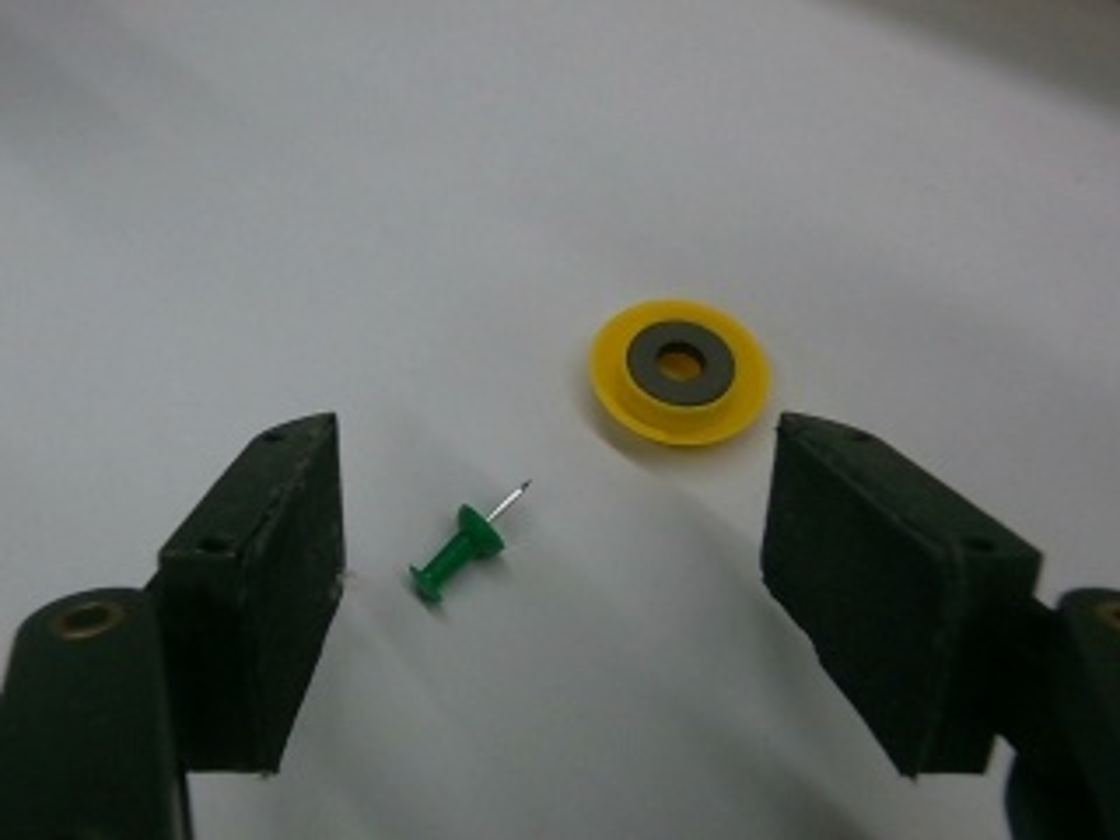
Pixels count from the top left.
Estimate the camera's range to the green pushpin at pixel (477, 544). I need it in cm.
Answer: 11.2
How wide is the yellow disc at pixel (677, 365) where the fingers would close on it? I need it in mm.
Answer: 29
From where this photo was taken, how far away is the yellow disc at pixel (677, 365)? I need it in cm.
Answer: 12.7
